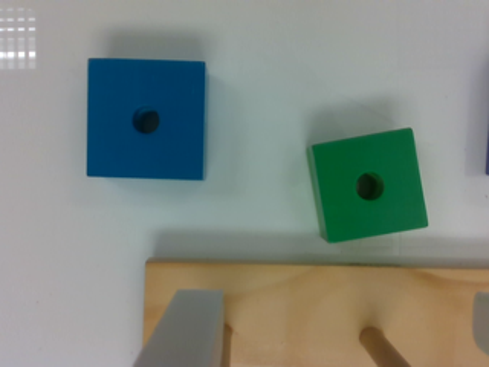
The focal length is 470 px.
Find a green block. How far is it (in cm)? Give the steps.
Location: (365, 176)
Edge pixels: (316, 194), (420, 177)
Apparent span = sqrt((420 - 316)^2 + (194 - 177)^2) = 105 px
True span: about 6.1 cm
Depth = focal length * true span / apparent span = 470 * 6.1 / 105 = 27.3 cm
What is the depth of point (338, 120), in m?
0.30
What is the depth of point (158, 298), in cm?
29.0
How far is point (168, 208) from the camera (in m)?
0.30
